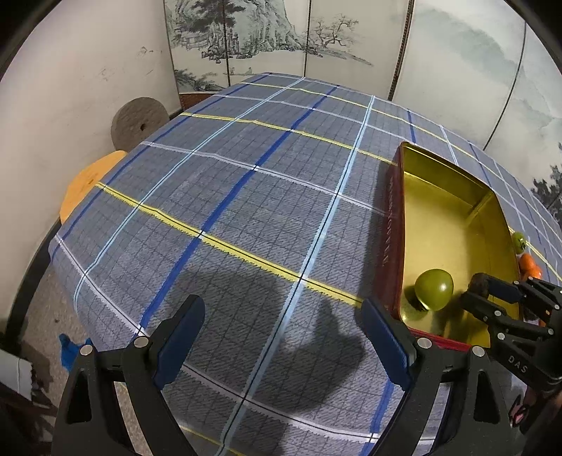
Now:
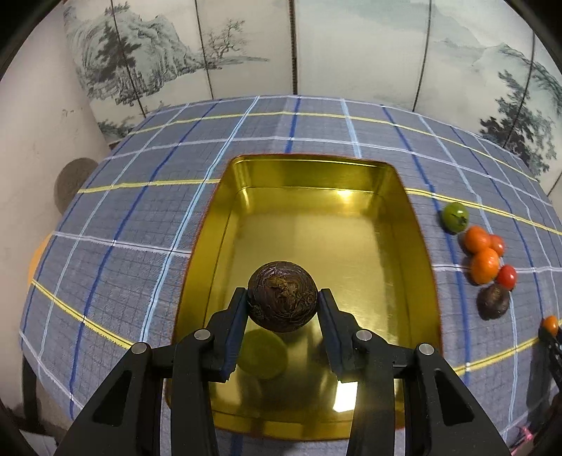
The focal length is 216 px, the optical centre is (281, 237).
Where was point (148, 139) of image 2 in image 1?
[271, 93]
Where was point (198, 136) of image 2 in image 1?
[332, 110]
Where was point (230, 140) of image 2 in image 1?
[365, 124]
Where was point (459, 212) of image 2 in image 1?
[521, 240]
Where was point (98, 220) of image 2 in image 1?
[224, 143]
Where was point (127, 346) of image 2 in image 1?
[281, 273]
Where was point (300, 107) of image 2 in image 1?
[412, 120]
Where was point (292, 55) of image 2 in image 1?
[395, 69]
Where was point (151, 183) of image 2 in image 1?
[295, 131]
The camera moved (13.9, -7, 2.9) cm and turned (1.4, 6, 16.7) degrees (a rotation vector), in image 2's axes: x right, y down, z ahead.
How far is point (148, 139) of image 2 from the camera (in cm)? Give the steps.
Match in image 1: (271, 93)
Lens distortion: too large to triangulate
Depth by eye ~ 37.8 cm
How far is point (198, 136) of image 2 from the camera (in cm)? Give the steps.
Match in image 1: (332, 110)
Lens distortion: too large to triangulate
Depth by eye ~ 34.8 cm
